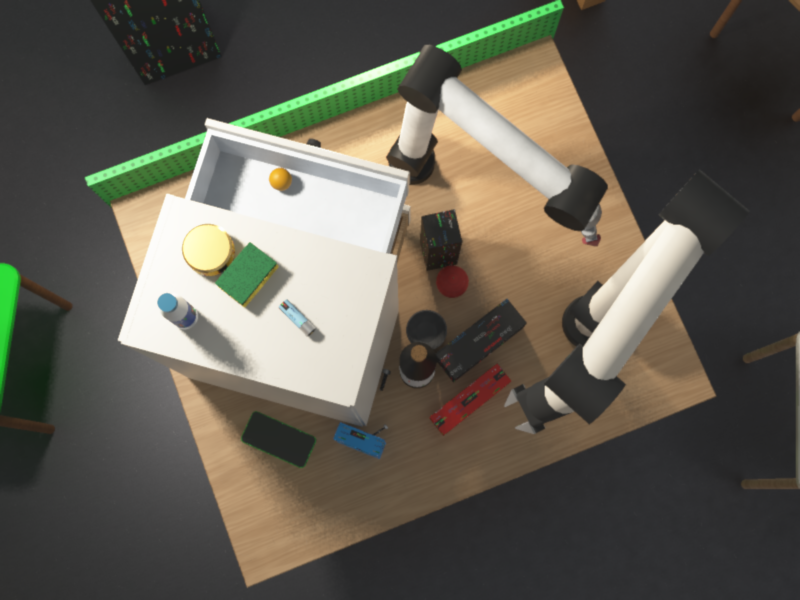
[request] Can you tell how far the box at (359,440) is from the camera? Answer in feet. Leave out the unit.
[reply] 6.5
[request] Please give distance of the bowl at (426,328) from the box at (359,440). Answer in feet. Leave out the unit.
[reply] 1.1
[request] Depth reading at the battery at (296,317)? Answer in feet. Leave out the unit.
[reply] 5.4
